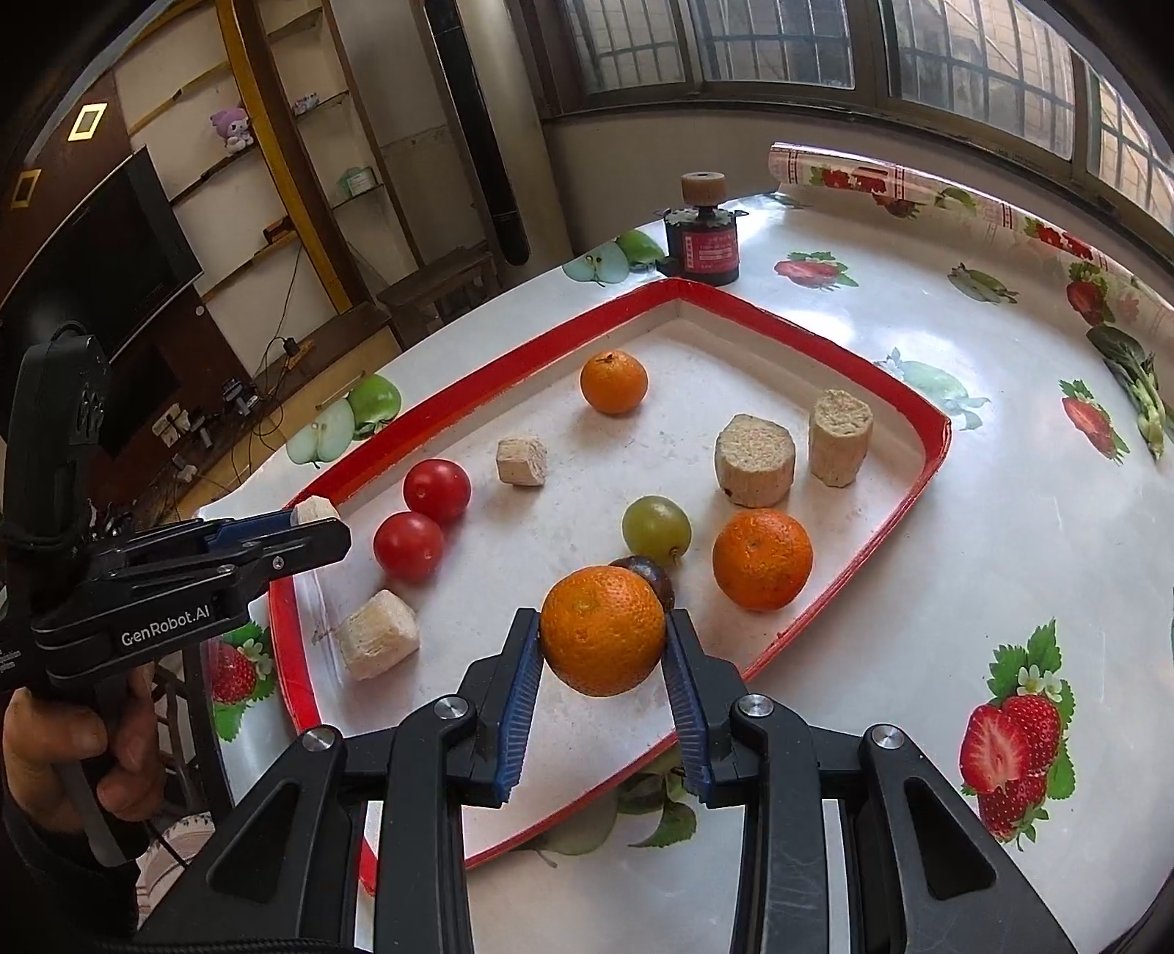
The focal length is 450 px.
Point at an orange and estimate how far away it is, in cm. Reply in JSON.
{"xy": [601, 627], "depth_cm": 10.2}
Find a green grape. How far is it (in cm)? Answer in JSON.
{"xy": [658, 531], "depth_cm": 16.4}
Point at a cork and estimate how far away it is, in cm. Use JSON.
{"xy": [698, 187], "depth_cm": 26.1}
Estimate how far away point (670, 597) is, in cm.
15.2
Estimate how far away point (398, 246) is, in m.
1.592
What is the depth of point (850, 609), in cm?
15.2
